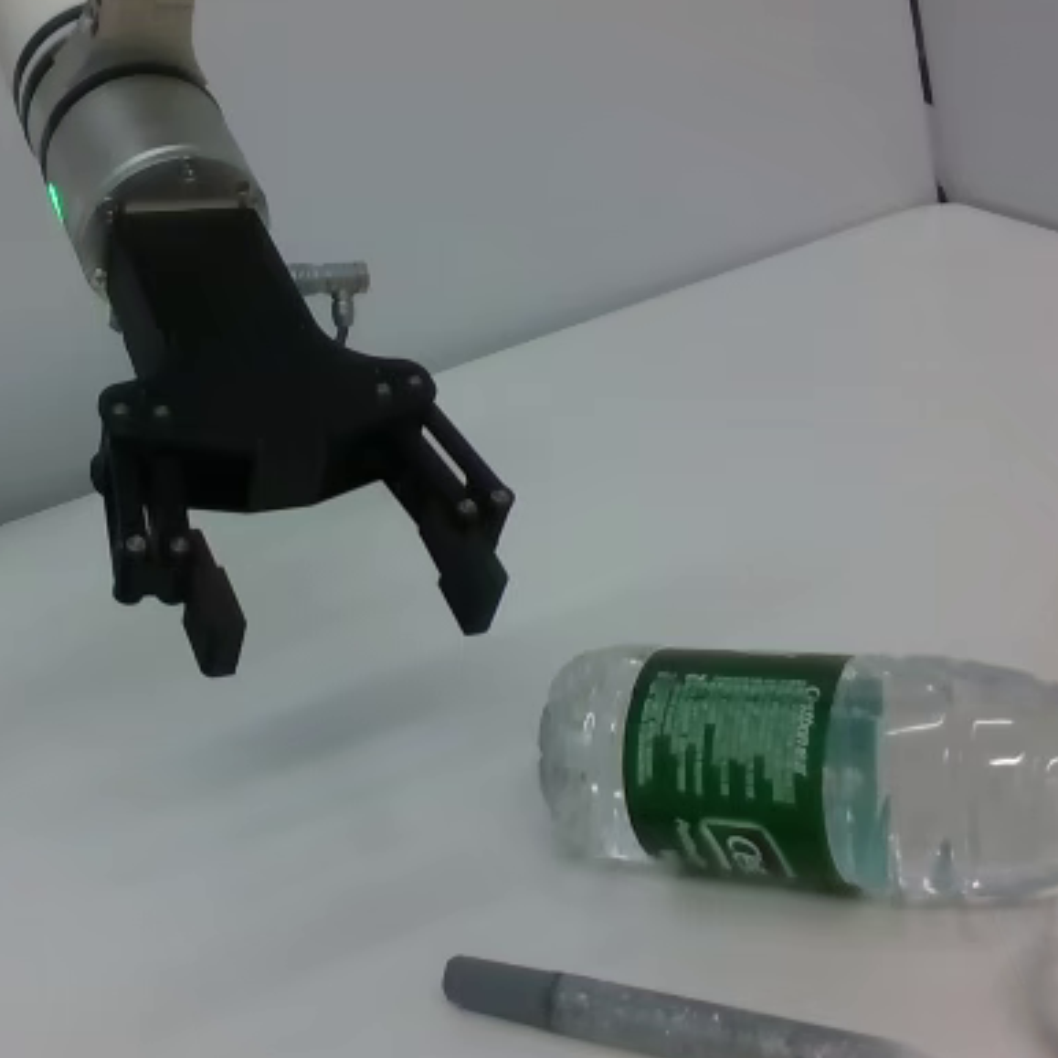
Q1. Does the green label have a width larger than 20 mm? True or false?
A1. True.

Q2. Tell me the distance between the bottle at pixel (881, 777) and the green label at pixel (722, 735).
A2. Best guess: 40 mm.

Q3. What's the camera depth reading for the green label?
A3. The camera is 430 mm from the green label.

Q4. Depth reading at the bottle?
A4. It's about 410 mm away.

